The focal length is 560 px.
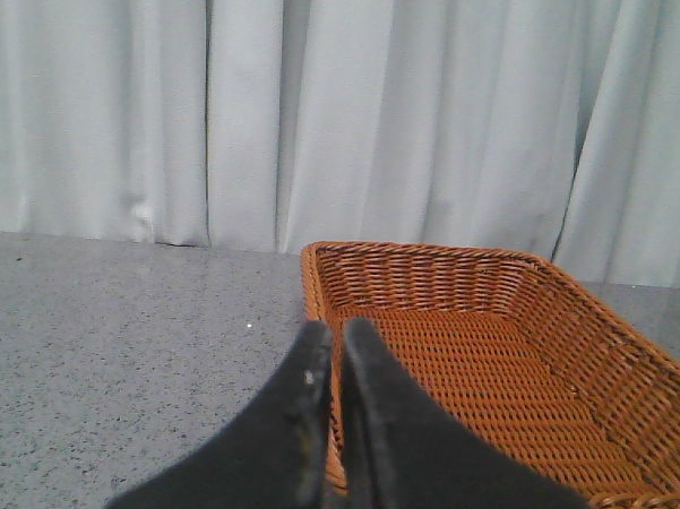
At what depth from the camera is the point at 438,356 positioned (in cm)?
45.8

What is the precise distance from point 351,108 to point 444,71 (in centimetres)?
11.8

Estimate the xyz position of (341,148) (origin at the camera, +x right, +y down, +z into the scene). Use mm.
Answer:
(1, -122, 637)

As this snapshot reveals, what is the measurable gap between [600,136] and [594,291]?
0.187 metres

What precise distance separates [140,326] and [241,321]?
86 millimetres

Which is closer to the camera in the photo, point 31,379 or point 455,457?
point 455,457

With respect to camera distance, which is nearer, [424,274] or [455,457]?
[455,457]

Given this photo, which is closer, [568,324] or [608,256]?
[568,324]

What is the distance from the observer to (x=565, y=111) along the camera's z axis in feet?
2.074

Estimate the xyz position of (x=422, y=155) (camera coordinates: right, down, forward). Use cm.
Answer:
(9.8, -11.7, 65.6)

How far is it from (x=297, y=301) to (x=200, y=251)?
0.552 feet

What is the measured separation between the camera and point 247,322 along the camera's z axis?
50.8 cm

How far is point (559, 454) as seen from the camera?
359 mm

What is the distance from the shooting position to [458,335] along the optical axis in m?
0.496

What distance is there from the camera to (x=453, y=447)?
0.067 meters

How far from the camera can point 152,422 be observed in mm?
366

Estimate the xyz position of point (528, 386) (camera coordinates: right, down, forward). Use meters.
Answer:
(0.142, 0.099, 0.429)

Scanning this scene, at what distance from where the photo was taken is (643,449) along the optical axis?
35.7 cm

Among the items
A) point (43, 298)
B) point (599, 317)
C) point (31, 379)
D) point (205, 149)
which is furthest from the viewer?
point (205, 149)

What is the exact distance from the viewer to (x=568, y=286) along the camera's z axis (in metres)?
0.486

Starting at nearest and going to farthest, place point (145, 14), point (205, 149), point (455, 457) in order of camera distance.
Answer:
1. point (455, 457)
2. point (145, 14)
3. point (205, 149)

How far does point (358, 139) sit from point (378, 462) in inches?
23.28

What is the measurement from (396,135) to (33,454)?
0.470 m
